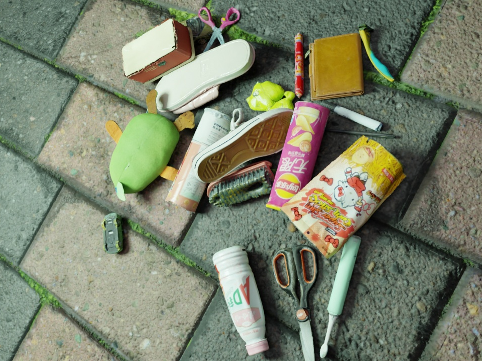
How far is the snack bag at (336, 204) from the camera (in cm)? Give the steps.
Opposite edges: (303, 234), (389, 152)
Actual span across the line of sight ≈ 21.3 cm
Span in pixels = √((389 - 303)² + (234 - 152)²) = 119 px
Focal length ≈ 460 px
Depth = focal length · actual span / span in pixels = 460 · 21.3 / 119 = 82.3 cm
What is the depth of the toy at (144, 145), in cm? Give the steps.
Opposite edges: (155, 90), (122, 200)
Actual span across the line of sight ≈ 25.6 cm
Span in pixels = √((155 - 122)² + (200 - 90)²) = 115 px
Depth = focal length · actual span / span in pixels = 460 · 25.6 / 115 = 102.4 cm
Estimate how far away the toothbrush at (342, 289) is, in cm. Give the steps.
Opposite edges: (354, 235), (321, 357)
Actual span across the line of sight ≈ 22.6 cm
Span in pixels = √((354 - 321)² + (357 - 235)²) = 126 px
Depth = focal length · actual span / span in pixels = 460 · 22.6 / 126 = 82.5 cm
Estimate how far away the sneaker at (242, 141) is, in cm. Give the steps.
Opposite edges: (192, 171), (290, 122)
Actual span across the line of sight ≈ 21.9 cm
Span in pixels = √((290 - 192)² + (171 - 122)²) = 110 px
Depth = focal length · actual span / span in pixels = 460 · 21.9 / 110 = 91.6 cm
